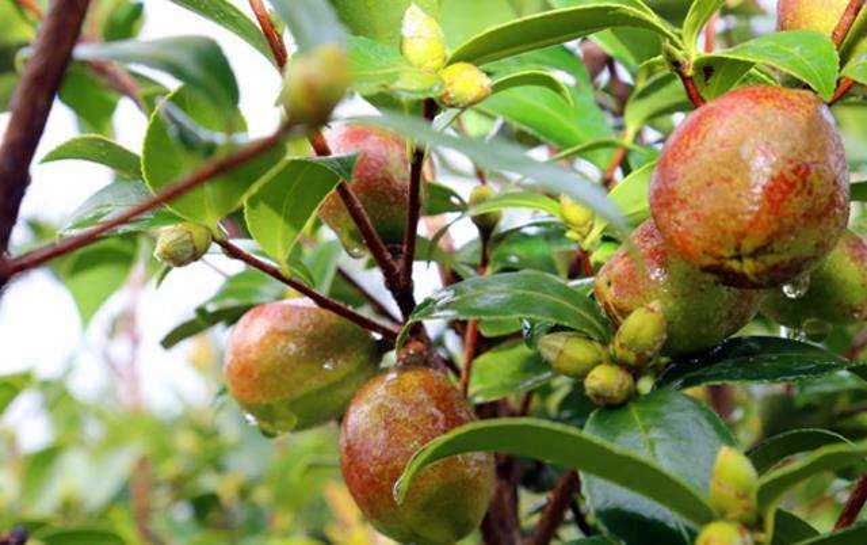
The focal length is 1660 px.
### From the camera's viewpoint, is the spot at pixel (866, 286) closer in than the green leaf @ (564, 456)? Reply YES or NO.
NO.

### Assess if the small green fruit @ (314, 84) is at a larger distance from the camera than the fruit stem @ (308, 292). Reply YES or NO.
NO.

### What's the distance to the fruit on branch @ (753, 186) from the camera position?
Approximately 0.329 meters.

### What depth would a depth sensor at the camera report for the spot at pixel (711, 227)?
Approximately 0.332 meters.

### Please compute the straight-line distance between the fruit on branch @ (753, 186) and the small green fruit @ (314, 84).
Approximately 0.108 meters.

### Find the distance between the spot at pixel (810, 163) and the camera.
Approximately 0.331 meters.

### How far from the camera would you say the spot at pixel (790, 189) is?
Approximately 0.327 meters.

